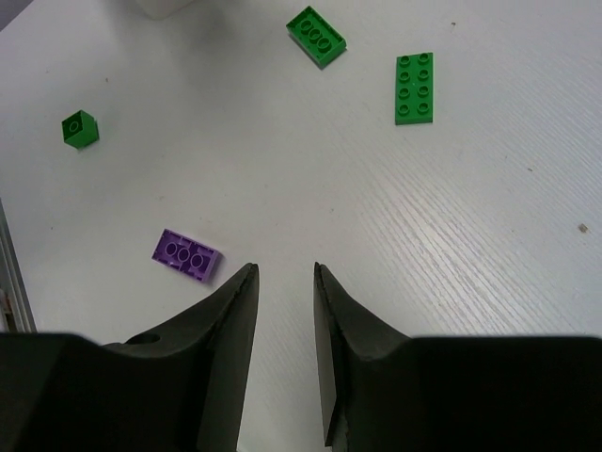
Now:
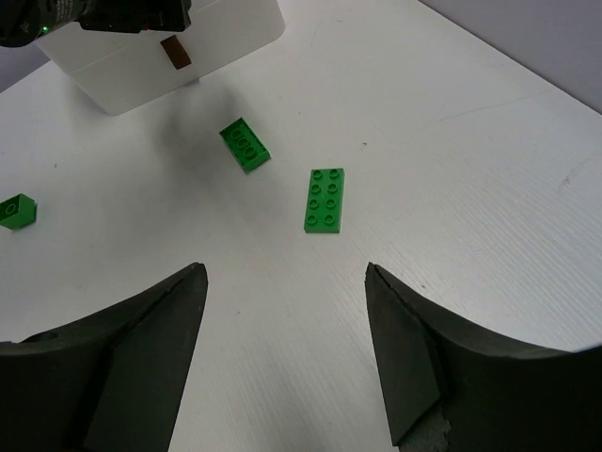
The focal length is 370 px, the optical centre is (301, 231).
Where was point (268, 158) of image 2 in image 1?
[344, 50]
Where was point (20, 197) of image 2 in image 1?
[80, 114]
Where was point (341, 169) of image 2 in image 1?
[431, 54]
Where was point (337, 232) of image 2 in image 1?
[430, 121]
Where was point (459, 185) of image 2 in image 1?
[569, 60]
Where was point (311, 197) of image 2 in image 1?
[401, 86]
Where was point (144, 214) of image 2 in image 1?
[214, 120]
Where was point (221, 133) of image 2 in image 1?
[288, 25]
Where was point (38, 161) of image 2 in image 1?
[86, 77]
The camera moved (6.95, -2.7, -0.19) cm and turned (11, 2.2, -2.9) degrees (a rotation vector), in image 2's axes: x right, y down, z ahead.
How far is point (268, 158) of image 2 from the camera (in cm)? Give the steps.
In image 1: (344, 50)
Lens distortion: small
Corrected for the turn = (344, 50) rotated by (-11, -2.2, 2.9) degrees = (334, 134)
Shift in x = 334 - 268 = 66 px
Pixels from centre = 334 - 301 = 33 px
Depth = (focal length * move right - pixels from centre * move ahead) / shift = (370 * 6.95 - 33 * (-0.19)) / 66 = (2571.5 - (-6.27)) / 66 = 2577.77 / 66 = 39.1 cm
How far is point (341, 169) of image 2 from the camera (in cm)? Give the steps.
In image 1: (431, 54)
Lens distortion: small
Corrected for the turn = (431, 54) rotated by (-11, -2.2, 2.9) degrees = (414, 142)
Shift in x = 414 - 341 = 73 px
Pixels from centre = 414 - 301 = 113 px
Depth = (focal length * move right - pixels from centre * move ahead) / shift = (370 * 6.95 - 113 * (-0.19)) / 73 = (2571.5 - (-21.47)) / 73 = 2592.97 / 73 = 35.5 cm
